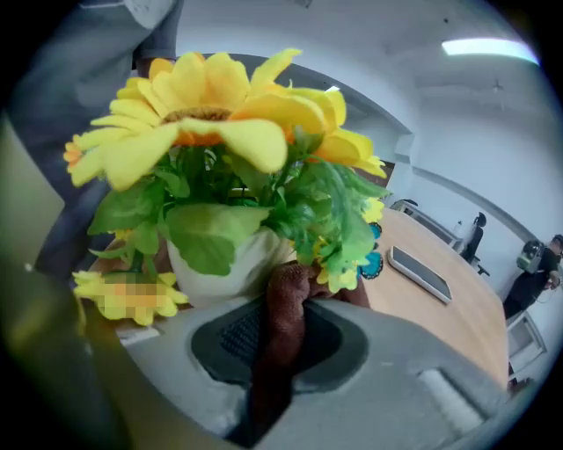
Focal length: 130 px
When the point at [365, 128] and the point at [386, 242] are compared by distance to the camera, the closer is the point at [386, 242].
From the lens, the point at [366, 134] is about 311 cm away.
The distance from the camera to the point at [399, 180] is 230 cm.
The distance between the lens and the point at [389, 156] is 254 cm.
